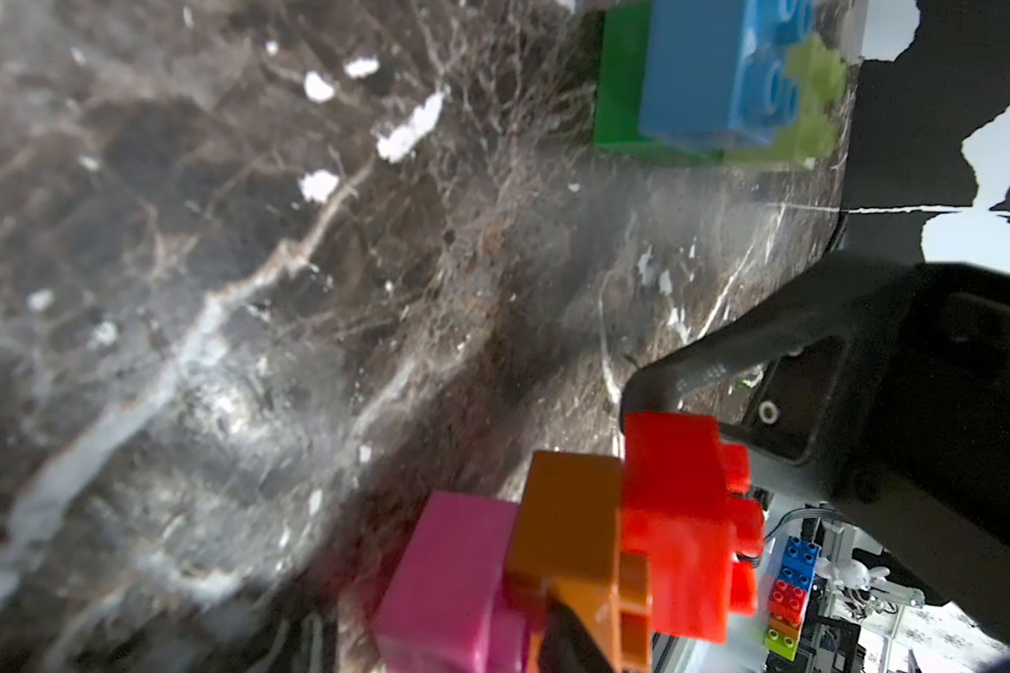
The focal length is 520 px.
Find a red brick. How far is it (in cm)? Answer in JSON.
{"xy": [674, 525], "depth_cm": 9.5}
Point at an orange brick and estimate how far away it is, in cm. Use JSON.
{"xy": [571, 519], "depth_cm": 9.8}
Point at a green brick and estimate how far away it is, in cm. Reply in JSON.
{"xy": [618, 82], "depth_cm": 13.3}
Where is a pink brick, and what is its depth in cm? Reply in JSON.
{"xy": [449, 608], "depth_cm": 9.2}
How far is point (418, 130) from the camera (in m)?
0.094
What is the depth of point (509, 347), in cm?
12.7
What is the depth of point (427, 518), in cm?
10.7
